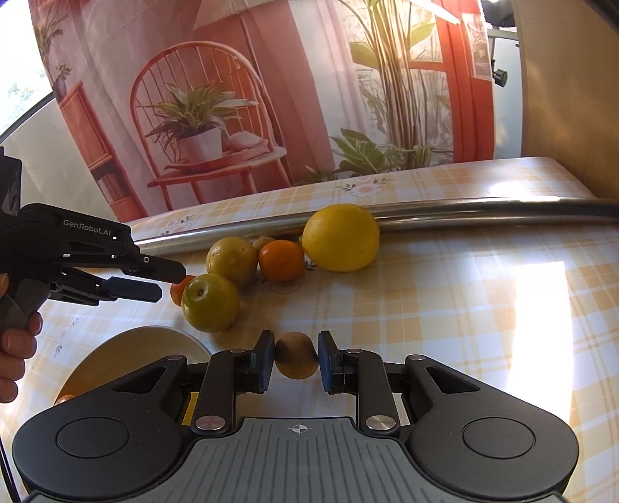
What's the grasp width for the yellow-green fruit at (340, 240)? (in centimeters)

About 6.1 centimeters across.

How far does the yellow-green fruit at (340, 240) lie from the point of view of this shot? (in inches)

The camera is 8.4 inches from the yellow-green fruit at (340, 240).

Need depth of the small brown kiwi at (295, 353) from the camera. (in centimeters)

Approximately 12.9 centimeters.

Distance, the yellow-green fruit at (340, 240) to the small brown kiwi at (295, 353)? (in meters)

It comes to 0.108 meters.

